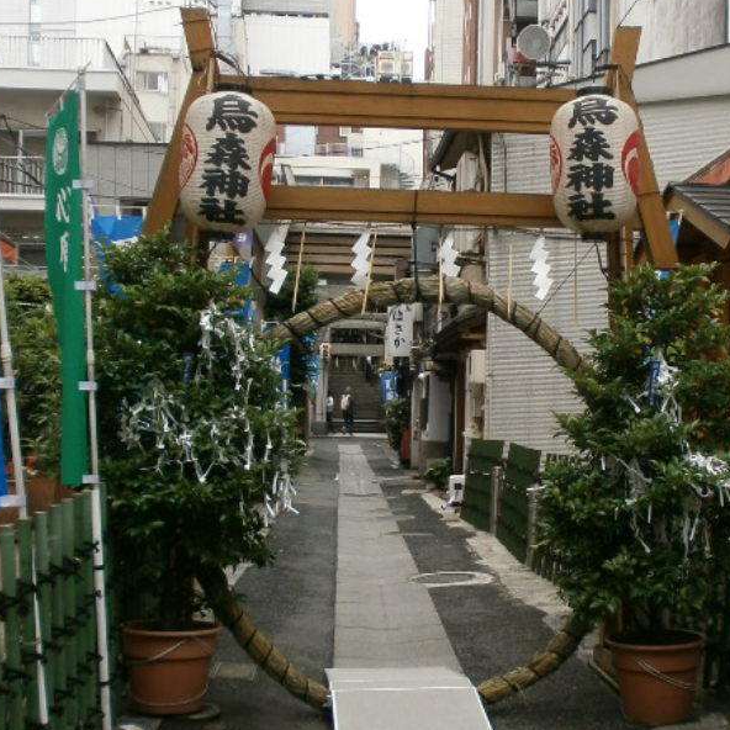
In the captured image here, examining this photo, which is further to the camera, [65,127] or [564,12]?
[564,12]

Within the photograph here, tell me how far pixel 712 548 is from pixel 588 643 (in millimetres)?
3053

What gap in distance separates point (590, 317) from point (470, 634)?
7126mm

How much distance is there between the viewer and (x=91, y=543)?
7.90 metres

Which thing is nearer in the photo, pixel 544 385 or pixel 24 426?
pixel 24 426

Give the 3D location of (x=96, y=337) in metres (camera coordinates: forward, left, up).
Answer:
(9.10, 1.82, 0.19)

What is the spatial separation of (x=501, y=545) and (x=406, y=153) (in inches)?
2402

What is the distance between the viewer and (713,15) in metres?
18.8

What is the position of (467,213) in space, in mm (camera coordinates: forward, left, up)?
(9869, -776, 1139)

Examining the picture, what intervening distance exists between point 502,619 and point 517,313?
14.4 feet

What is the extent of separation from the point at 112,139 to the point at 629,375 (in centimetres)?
2843

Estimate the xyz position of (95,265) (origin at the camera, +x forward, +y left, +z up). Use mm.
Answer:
(10216, 2050, 761)

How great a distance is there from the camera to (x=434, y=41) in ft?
238

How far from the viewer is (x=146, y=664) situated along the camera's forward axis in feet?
29.5

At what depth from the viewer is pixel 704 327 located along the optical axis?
9.15 metres

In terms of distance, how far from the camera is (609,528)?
29.9 feet

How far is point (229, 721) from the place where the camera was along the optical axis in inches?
362

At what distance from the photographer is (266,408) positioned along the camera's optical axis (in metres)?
9.32

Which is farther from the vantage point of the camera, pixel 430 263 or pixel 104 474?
pixel 430 263

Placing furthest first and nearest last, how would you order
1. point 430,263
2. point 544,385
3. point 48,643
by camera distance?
point 430,263 > point 544,385 > point 48,643

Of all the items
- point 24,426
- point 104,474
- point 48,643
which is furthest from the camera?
point 24,426

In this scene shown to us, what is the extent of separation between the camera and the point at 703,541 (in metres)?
8.86

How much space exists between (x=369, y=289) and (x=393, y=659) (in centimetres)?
362
